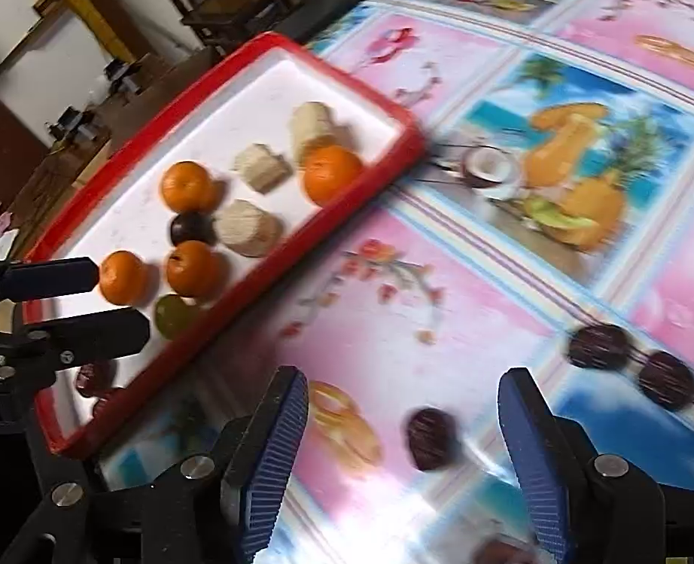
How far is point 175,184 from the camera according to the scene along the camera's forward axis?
28.3 cm

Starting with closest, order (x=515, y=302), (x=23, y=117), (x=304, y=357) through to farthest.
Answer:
(x=515, y=302) → (x=304, y=357) → (x=23, y=117)

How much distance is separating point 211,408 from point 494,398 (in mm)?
148

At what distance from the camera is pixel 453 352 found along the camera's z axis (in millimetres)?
200

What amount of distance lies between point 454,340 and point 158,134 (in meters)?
0.30

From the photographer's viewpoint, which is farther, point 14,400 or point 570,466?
point 14,400

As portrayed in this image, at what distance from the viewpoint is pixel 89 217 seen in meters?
0.36

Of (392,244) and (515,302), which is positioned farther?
(392,244)

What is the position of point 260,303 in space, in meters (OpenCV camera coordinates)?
(-0.049, 0.012, 0.258)

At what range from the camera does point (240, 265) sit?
0.27m

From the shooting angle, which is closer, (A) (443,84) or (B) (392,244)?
(B) (392,244)

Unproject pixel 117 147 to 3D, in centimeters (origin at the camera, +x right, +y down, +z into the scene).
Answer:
(-63.0, -34.8, 110.5)

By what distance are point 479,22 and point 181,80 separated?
3.497 feet

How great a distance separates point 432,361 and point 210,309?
0.11 m

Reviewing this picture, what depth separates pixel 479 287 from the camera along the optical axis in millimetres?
209

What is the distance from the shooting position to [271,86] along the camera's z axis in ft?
1.16

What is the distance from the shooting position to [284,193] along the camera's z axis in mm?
283

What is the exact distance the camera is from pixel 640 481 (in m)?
0.06

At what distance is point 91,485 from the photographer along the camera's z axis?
9.63 inches

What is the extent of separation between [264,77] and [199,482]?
0.36 metres

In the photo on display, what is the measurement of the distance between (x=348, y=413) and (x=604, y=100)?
223 millimetres

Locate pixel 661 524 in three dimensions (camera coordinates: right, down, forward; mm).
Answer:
(48, 40, 54)

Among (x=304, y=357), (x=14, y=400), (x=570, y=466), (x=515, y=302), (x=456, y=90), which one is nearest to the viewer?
(x=570, y=466)
